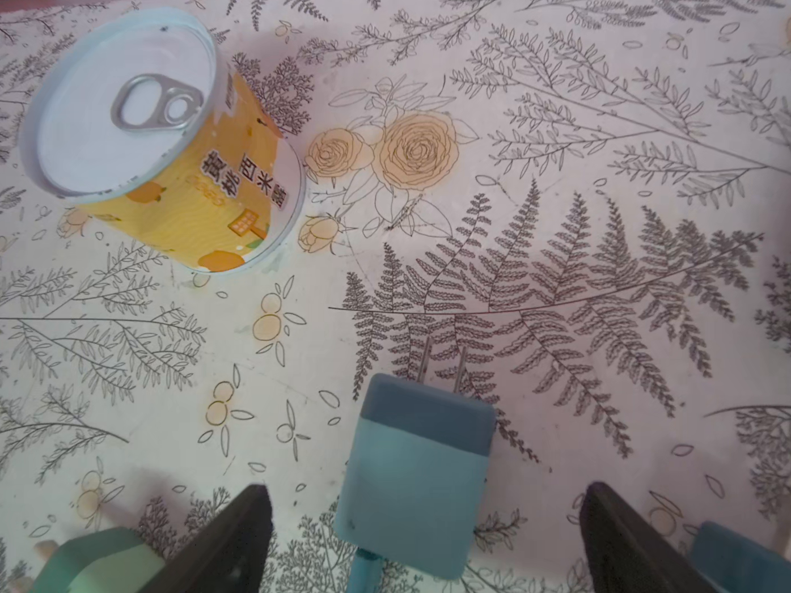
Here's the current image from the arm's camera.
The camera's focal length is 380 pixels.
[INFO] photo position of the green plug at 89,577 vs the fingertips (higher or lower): lower
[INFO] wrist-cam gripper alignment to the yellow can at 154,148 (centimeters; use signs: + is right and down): -8, -7
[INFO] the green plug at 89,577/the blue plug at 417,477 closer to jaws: blue plug
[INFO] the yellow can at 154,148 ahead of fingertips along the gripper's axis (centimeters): 7
